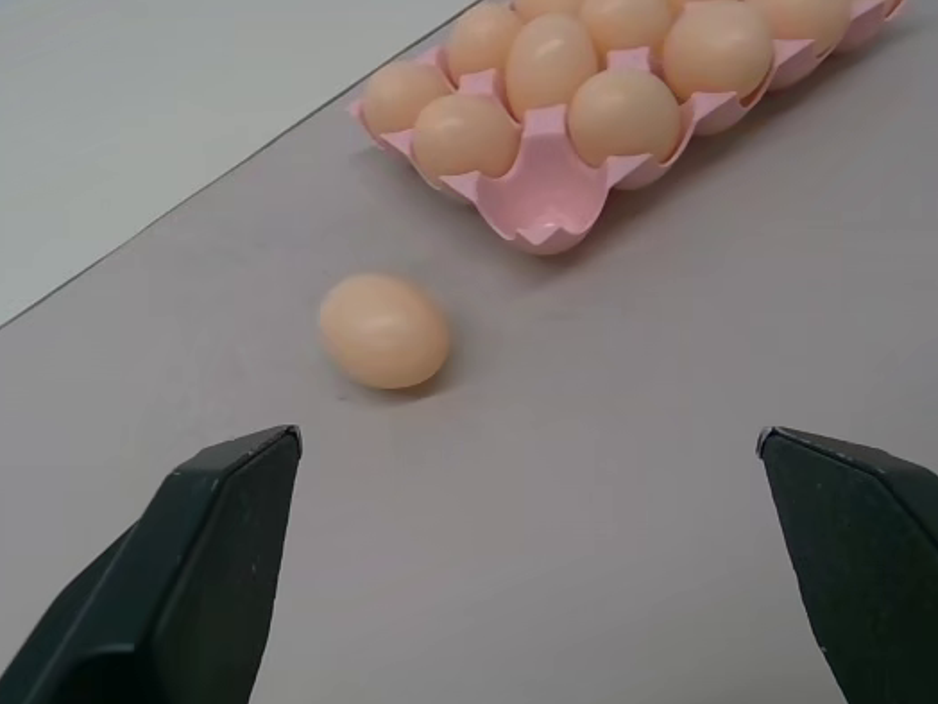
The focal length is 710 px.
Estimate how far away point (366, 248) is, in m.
0.306
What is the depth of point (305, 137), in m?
0.369
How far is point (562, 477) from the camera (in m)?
0.220
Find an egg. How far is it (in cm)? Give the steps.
Pixel: (385, 332)
Endpoints: (321, 331), (448, 331)
Apparent size = 448 - 321 = 127 px
Actual size ≈ 4.6 cm
Distance = focal length · actual size / apparent size = 710 · 4.6 / 127 = 25.7 cm
